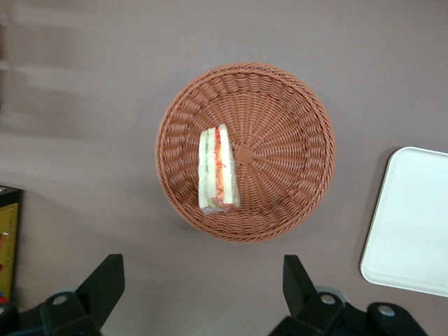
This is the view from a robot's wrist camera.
**Which would use up more space in a suitcase: the reddish-brown wicker basket at (280, 140) or the sandwich?**
the reddish-brown wicker basket

**If a robot planned a grasp for the sandwich assuming it was the size of the reddish-brown wicker basket at (280, 140), would it overestimate or underestimate the object's width?**
overestimate

